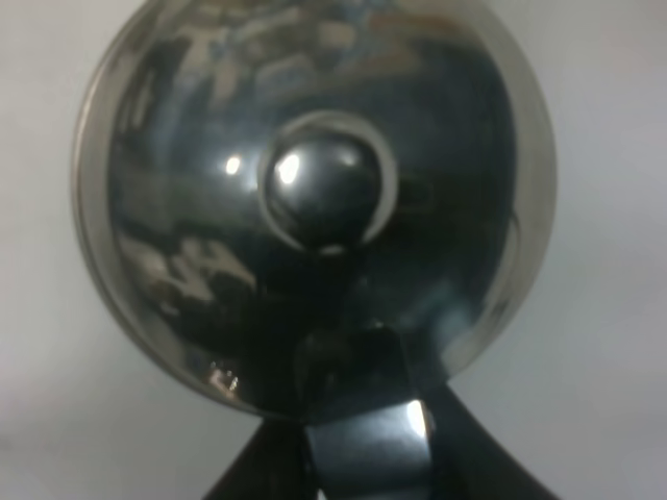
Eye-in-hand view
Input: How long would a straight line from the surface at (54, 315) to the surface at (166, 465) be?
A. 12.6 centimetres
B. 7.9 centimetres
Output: B
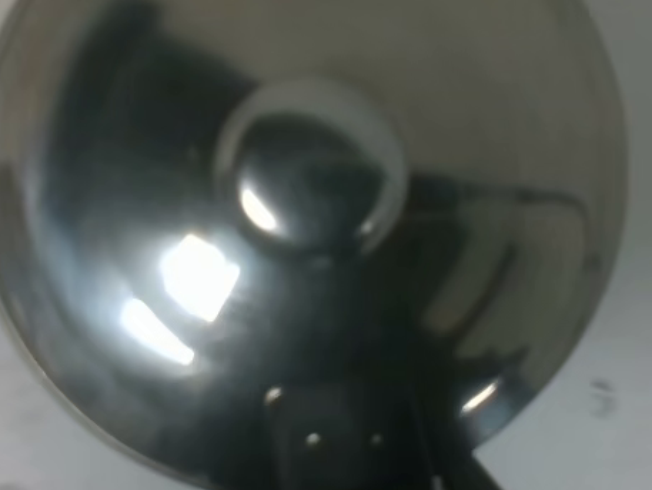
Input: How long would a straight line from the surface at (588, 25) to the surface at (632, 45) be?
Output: 1.8 centimetres
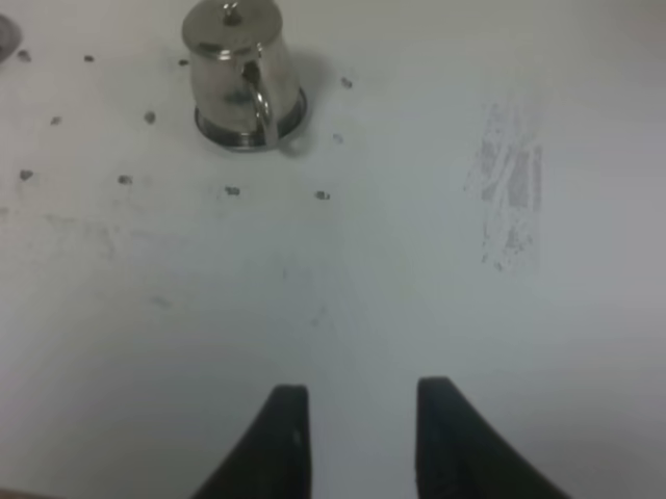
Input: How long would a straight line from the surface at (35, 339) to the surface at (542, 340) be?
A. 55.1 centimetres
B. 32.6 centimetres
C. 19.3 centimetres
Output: B
